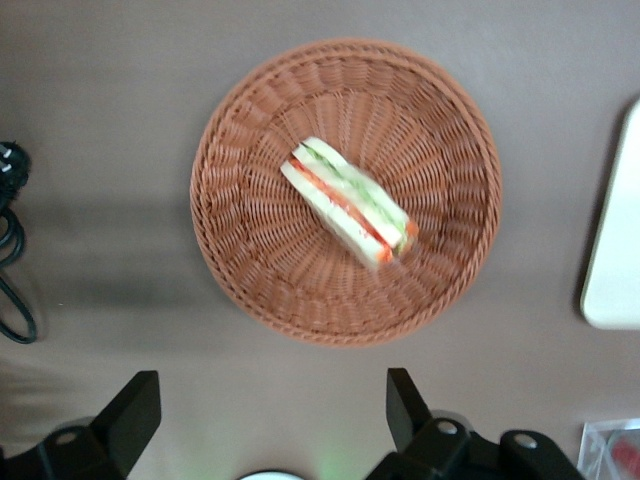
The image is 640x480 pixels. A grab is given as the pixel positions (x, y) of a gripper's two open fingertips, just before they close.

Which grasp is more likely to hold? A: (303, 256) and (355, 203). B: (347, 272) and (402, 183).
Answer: B

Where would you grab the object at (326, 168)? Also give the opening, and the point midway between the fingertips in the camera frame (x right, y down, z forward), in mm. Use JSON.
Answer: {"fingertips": [[338, 245], [395, 190]], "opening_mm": 66, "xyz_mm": [36, -22, 326]}

